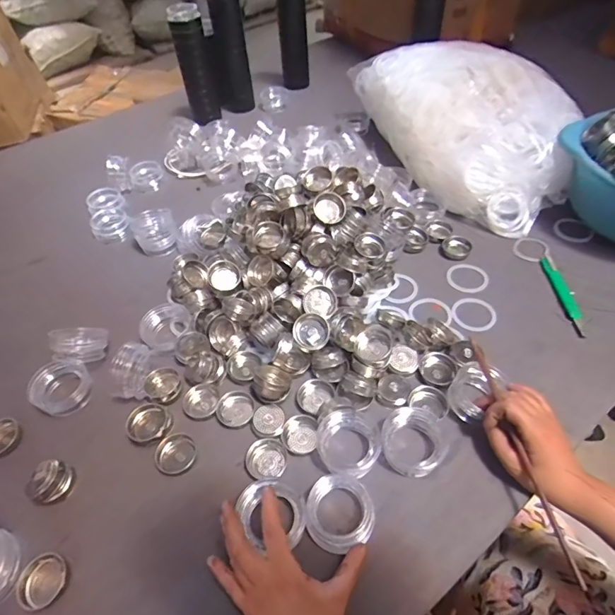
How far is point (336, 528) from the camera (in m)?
0.423
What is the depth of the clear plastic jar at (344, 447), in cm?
46.6
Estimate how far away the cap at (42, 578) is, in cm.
40.6
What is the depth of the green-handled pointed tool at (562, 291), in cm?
60.3
